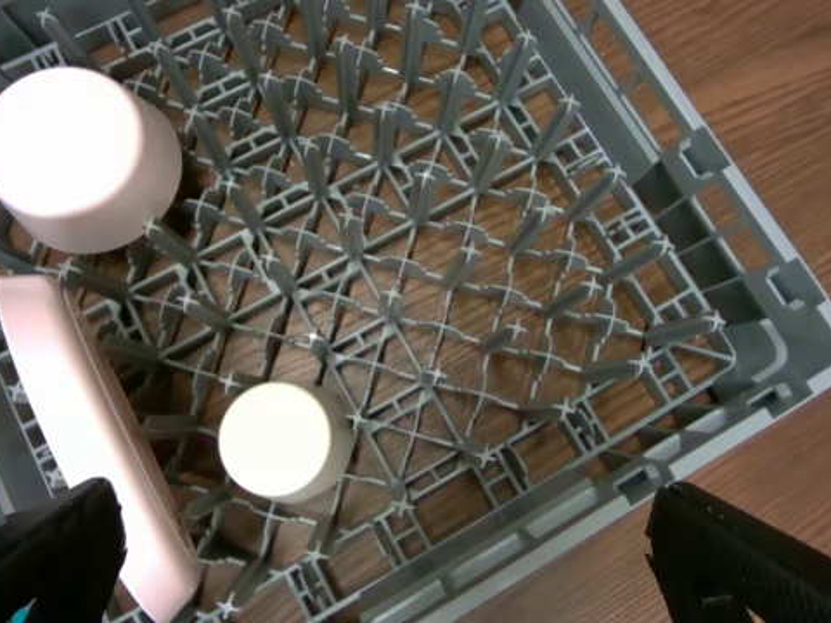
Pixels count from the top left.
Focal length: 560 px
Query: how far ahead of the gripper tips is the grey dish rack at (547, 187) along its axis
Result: 0.355 m
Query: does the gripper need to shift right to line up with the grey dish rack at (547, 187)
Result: yes
